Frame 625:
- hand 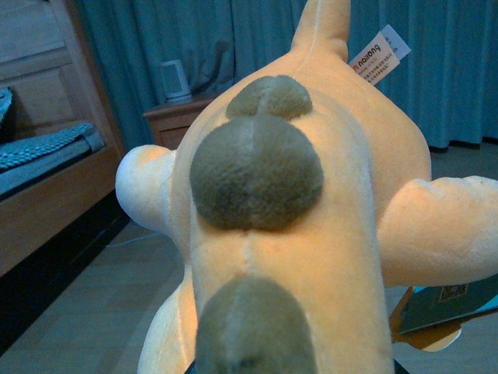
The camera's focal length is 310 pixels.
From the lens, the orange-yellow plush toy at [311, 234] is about 2.5 in away.
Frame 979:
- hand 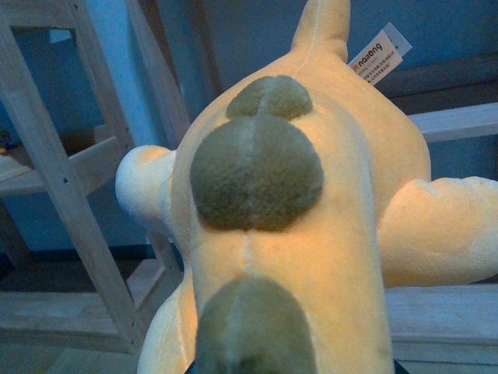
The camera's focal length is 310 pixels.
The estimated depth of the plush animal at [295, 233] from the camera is 2.6 in.
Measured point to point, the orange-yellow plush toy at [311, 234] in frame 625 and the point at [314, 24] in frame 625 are 5.5 in apart.
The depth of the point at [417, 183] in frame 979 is 5.0 in.
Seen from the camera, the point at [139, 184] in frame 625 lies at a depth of 5.9 in.
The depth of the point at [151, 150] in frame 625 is 6.7 in.
